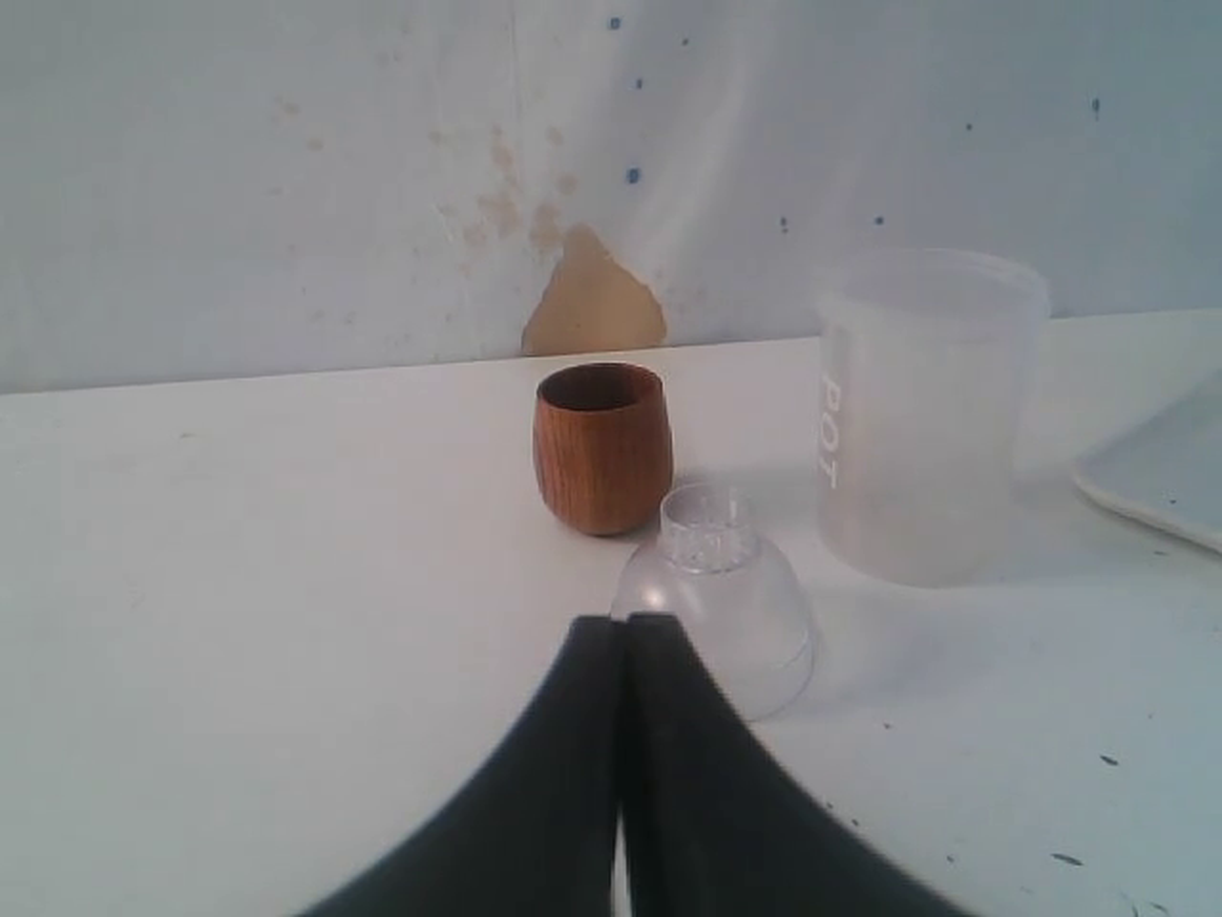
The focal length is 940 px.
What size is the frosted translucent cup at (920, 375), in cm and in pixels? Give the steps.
Physical size ≈ 16.3 cm
Edges: (881, 576), (945, 250)
Size in pixels = √((945 − 881)² + (576 − 250)²) = 332 px
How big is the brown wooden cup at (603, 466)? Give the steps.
Physical size ≈ 9.5 cm
Edges: (596, 363), (608, 533)
Size in pixels = √((608 − 596)² + (533 − 363)²) = 170 px
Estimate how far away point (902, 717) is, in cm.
37.6
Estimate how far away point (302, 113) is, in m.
0.667
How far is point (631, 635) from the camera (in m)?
0.108
